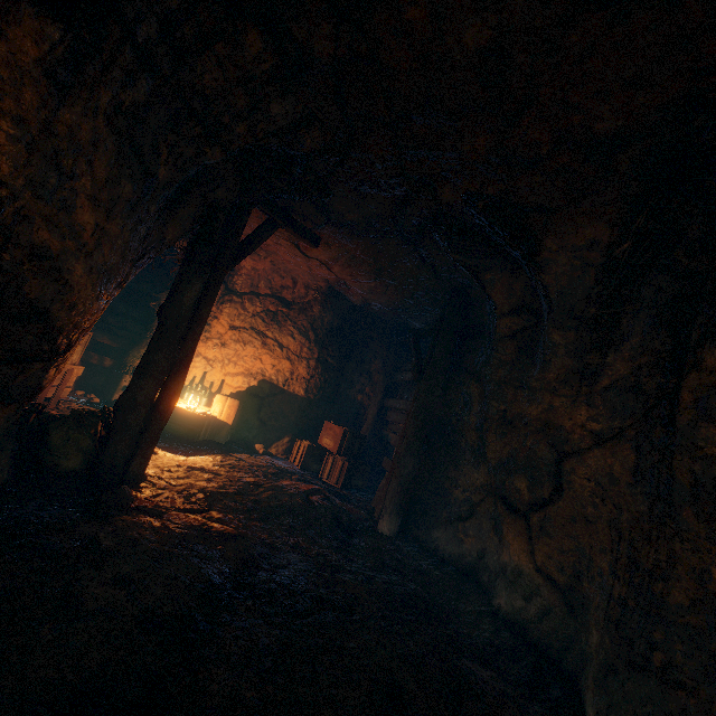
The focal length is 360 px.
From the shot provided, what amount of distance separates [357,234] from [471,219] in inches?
80.3

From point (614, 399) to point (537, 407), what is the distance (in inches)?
32.8

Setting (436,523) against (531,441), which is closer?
(531,441)

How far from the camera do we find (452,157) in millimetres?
3664

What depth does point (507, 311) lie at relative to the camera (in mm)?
5023

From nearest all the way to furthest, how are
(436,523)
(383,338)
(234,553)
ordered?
(234,553), (436,523), (383,338)

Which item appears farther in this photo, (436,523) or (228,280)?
(228,280)

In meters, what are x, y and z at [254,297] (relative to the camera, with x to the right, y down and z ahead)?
(-2.72, -1.60, 9.41)

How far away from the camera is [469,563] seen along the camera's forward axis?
525cm

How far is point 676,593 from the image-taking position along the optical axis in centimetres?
260

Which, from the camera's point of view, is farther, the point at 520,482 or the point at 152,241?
the point at 520,482

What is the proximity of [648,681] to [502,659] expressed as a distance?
4.10 ft

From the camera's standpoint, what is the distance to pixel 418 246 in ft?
19.0

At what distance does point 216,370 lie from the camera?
9523 mm

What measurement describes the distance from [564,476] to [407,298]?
16.7ft

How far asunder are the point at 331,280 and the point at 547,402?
5891 millimetres

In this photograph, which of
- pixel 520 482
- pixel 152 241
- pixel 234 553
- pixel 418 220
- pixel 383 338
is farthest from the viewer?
pixel 383 338

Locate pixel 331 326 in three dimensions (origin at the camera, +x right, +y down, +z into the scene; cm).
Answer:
(-72, -88, 986)

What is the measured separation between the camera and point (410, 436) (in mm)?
6340

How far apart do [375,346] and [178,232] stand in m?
6.66

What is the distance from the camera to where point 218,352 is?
941cm

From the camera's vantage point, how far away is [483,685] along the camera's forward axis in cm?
293

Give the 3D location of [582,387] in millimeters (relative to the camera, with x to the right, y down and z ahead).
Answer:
(2427, 321, 3873)
